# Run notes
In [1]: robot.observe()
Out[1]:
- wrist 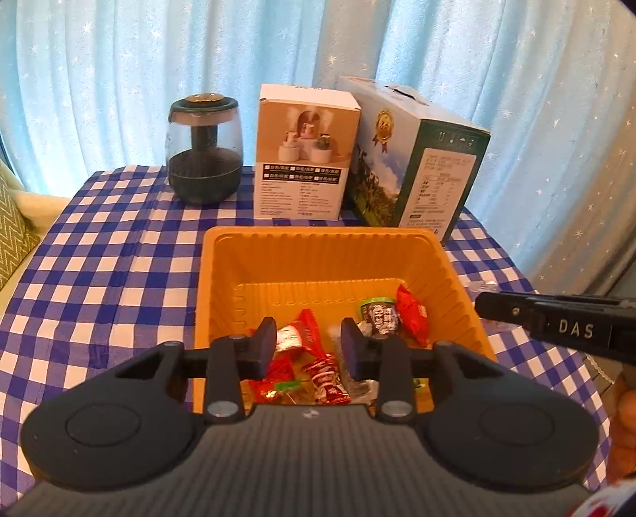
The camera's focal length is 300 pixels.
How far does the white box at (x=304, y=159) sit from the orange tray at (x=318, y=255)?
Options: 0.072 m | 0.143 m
0.143 m

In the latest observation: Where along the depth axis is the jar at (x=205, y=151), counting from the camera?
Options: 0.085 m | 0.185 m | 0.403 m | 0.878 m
0.403 m

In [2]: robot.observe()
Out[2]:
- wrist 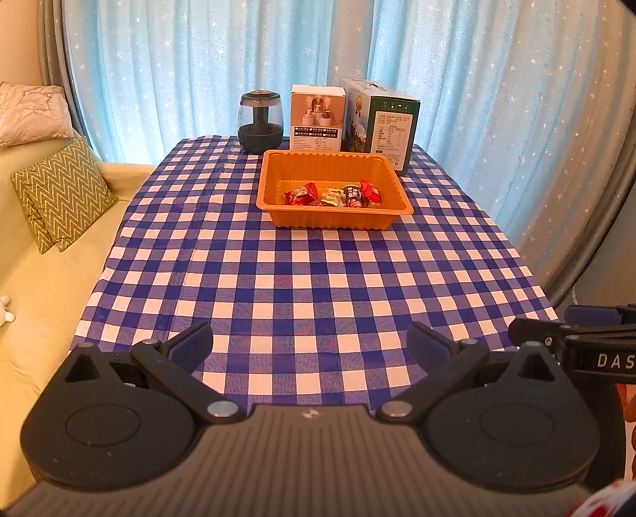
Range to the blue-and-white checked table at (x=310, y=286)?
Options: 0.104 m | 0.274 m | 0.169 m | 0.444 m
0.444 m

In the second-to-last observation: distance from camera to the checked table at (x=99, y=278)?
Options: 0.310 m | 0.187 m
0.310 m

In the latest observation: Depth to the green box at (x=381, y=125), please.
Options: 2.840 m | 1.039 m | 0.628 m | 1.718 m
0.628 m

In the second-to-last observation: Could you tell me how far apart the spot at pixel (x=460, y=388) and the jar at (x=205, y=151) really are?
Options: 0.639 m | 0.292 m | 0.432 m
0.432 m

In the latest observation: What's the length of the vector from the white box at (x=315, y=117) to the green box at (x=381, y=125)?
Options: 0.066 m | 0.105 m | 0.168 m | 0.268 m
0.168 m

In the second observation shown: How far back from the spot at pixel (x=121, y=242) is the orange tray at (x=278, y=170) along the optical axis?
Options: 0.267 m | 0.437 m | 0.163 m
0.163 m

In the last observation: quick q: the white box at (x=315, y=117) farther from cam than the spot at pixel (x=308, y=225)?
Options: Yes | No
Yes

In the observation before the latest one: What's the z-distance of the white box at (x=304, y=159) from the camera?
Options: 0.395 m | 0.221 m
0.395 m

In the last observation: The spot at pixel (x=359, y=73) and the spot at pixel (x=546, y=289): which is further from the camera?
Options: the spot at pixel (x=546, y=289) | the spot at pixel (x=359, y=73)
the spot at pixel (x=546, y=289)

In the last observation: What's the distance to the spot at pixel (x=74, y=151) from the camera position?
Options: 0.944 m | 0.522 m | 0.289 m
0.944 m

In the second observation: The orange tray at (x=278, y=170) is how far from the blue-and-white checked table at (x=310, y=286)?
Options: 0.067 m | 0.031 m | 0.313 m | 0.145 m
0.313 m

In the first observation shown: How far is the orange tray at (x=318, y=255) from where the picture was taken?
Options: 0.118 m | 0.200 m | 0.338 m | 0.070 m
0.338 m

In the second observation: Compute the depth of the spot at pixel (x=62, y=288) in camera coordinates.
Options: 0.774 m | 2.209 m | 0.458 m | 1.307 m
0.774 m

